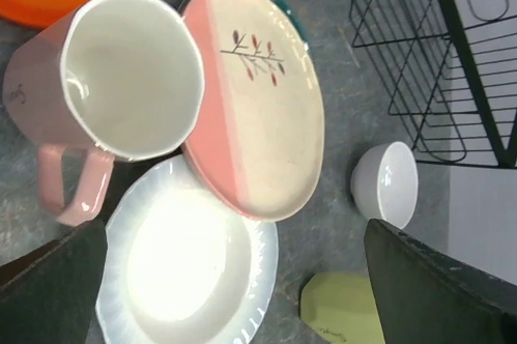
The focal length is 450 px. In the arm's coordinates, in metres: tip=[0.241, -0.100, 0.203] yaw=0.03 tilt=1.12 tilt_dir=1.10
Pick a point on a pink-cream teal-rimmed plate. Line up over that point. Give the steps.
Pink-cream teal-rimmed plate: pixel (256, 141)
Where the gripper would land: (24, 205)
Error right in the image ≈ 0.182 m
Error up in the image ≈ 0.049 m
Image right, in the arm's axes = (cos(yaw), sin(yaw)) = (cos(0.03), sin(0.03)) = (1.000, 0.030)
Image up, in the arm's axes = (-sin(yaw), cos(yaw)) = (-0.030, 1.000)
Move = error right · image right + error up · image up = 0.182 · (1.000, 0.030) + 0.049 · (-0.030, 1.000) = (0.181, 0.054) m
Goal = tip + move = (0.241, -0.100) + (0.181, 0.054) = (0.422, -0.046) m
Distance to move = √(0.181² + 0.054²) = 0.189 m
Lined up already (within 0.02 m)? 0.189 ≥ 0.02, so no
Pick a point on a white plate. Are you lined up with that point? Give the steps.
White plate: pixel (189, 279)
Where the gripper would land: (24, 205)
Error right in the image ≈ 0.130 m
Error up in the image ≈ -0.067 m
Image right, in the arm's axes = (cos(yaw), sin(yaw)) = (cos(0.03), sin(0.03)) = (1.000, 0.030)
Image up, in the arm's axes = (-sin(yaw), cos(yaw)) = (-0.030, 1.000)
Move = error right · image right + error up · image up = 0.130 · (1.000, 0.030) + (-0.067) · (-0.030, 1.000) = (0.132, -0.063) m
Goal = tip + move = (0.241, -0.100) + (0.132, -0.063) = (0.373, -0.163) m
Distance to move = √(0.132² + (-0.063)²) = 0.146 m
Lined up (within 0.02 m)? 0.146 ≥ 0.02, so no
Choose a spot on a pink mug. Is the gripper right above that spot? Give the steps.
Pink mug: pixel (103, 87)
Where the gripper would land: (24, 205)
Error right in the image ≈ 0.038 m
Error up in the image ≈ 0.077 m
Image right, in the arm's axes = (cos(yaw), sin(yaw)) = (cos(0.03), sin(0.03)) = (1.000, 0.030)
Image up, in the arm's axes = (-sin(yaw), cos(yaw)) = (-0.030, 1.000)
Move = error right · image right + error up · image up = 0.038 · (1.000, 0.030) + 0.077 · (-0.030, 1.000) = (0.036, 0.078) m
Goal = tip + move = (0.241, -0.100) + (0.036, 0.078) = (0.277, -0.022) m
Distance to move = √(0.036² + 0.078²) = 0.086 m
Lined up (within 0.02 m)? 0.086 ≥ 0.02, so no
